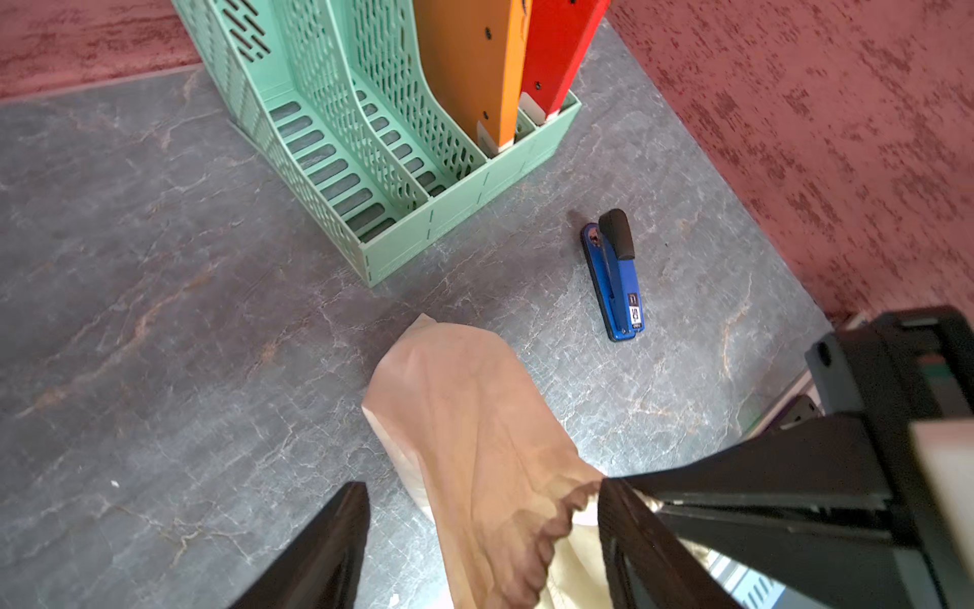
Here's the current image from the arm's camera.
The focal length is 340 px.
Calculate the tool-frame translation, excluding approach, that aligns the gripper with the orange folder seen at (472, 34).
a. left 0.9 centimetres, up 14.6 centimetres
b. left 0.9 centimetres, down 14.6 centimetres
a.
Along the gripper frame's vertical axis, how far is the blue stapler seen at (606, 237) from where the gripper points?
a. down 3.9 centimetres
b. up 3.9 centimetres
a.
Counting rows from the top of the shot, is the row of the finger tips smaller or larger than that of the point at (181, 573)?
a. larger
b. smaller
b.
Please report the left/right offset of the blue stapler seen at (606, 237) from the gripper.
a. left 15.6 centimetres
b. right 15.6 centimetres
b.
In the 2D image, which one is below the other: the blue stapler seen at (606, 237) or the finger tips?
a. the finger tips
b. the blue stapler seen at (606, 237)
a.
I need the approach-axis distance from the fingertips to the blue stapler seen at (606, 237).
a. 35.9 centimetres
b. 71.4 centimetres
a.
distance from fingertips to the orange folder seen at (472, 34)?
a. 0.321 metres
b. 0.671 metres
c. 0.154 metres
a.
